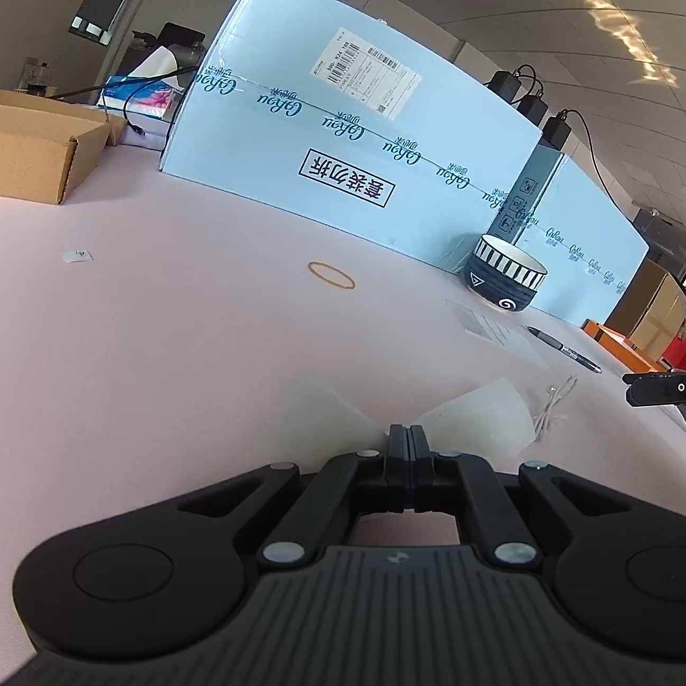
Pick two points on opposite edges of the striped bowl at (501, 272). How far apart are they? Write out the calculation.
Real size ~ 10.7 cm
Edge pixels: (470, 255), (534, 293)
Apparent size = sqrt((534 - 470)**2 + (293 - 255)**2) = 74 px
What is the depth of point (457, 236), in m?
0.60
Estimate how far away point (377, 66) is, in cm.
41.0
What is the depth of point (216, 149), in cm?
40.1
